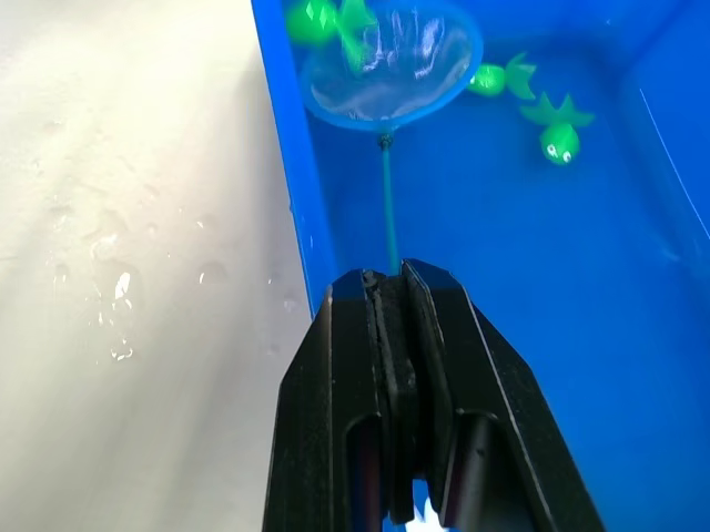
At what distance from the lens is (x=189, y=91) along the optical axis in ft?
0.783

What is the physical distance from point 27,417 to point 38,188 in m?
0.111

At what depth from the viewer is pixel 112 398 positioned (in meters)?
0.177

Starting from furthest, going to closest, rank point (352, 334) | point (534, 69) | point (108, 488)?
point (534, 69)
point (108, 488)
point (352, 334)

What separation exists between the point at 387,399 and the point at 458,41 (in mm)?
160

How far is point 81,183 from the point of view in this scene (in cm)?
21.6

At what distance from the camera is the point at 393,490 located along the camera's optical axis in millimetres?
63

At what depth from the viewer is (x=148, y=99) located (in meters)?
0.236

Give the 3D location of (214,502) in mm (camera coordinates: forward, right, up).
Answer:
(162, -53, -91)

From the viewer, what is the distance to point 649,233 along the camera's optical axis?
20.3cm

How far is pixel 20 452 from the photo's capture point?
0.168 meters

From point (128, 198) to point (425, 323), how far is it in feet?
0.638

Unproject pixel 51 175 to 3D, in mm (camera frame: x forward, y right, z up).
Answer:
(217, -154, 44)

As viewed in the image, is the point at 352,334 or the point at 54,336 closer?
the point at 352,334

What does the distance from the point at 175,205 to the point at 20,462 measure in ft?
0.403

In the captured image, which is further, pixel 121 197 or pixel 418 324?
pixel 121 197

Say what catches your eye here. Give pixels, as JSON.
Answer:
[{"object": "net", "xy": [393, 60]}]

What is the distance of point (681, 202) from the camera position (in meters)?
0.205
